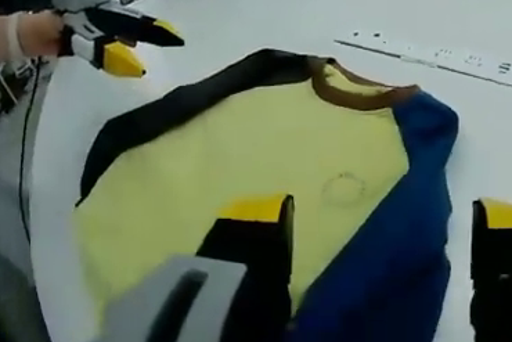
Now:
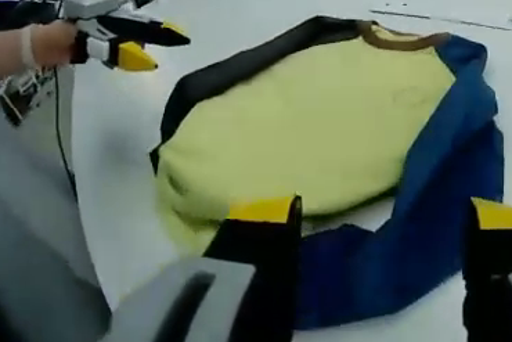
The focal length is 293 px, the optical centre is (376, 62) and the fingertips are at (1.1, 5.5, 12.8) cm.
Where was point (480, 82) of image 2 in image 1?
[439, 178]
